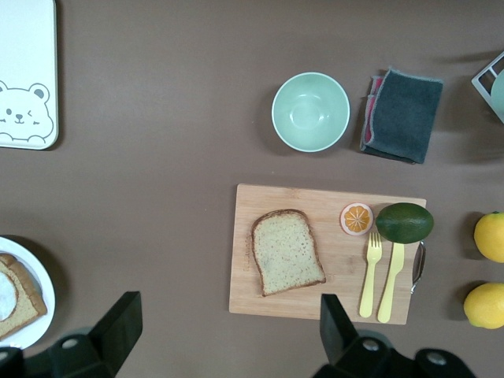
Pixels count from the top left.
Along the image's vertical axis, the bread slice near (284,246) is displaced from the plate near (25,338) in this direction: up.
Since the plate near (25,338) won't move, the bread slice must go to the left in the image to meet it.
